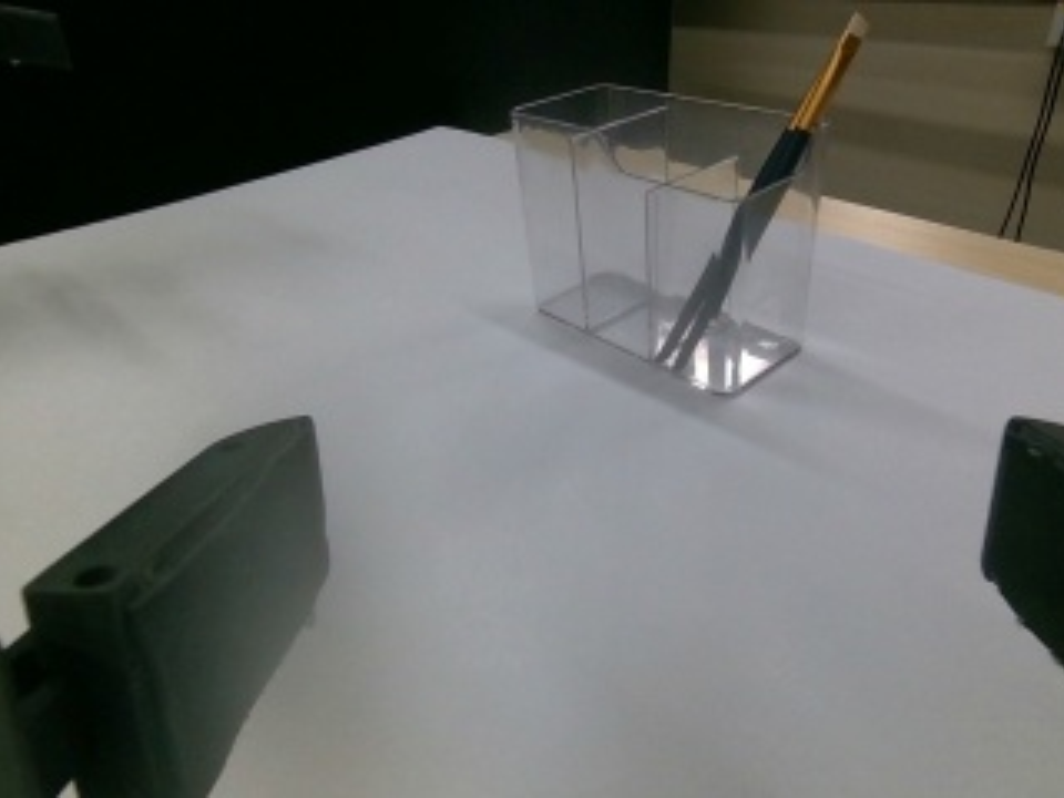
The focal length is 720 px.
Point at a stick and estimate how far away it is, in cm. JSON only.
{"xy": [769, 174], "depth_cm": 27.8}
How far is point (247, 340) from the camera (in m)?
0.371
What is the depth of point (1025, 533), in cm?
8.3
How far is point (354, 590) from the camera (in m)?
0.229
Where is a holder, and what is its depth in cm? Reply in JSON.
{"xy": [663, 234], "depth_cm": 28.0}
